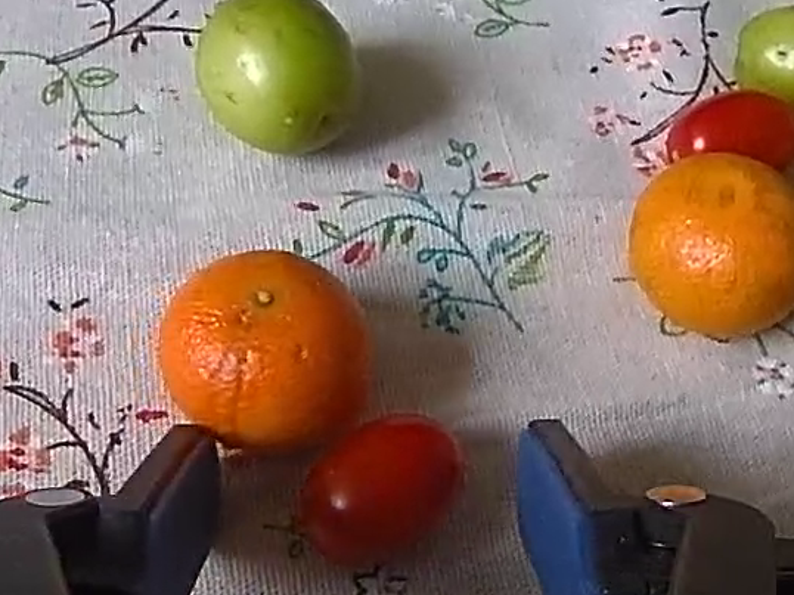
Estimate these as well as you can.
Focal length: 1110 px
Prompt: A tight bounding box around the red tomato at (387, 487) must grow to also include the orange at (264, 340). Which side edge has to be pushed outward, the left or right one?
Response: left

Prompt: Should a gripper that must stay clear of the red tomato at (387, 487) avoid moving right from the orange at (264, 340), as seen by the camera?
Response: yes

Prompt: To set a cup down as far from the green fruit at (272, 53) as possible, which side of the image should it go on, left or right?
Response: right

